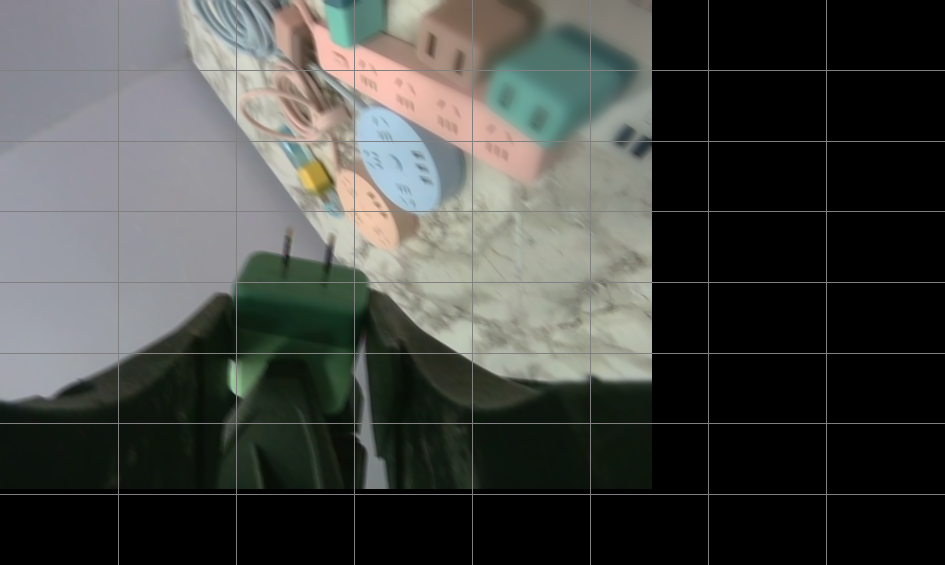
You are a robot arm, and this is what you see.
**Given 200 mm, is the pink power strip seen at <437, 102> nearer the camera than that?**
no

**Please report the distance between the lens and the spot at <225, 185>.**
838 mm

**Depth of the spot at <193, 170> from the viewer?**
832 mm

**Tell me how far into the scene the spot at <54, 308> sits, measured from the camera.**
738 mm

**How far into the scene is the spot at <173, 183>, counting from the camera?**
821 mm

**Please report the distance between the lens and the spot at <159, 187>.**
814 mm

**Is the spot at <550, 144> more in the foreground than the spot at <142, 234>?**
yes

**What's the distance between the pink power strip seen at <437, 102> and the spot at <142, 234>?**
638 mm

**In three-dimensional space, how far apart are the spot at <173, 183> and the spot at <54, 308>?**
295 mm

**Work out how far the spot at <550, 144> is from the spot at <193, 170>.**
736 mm

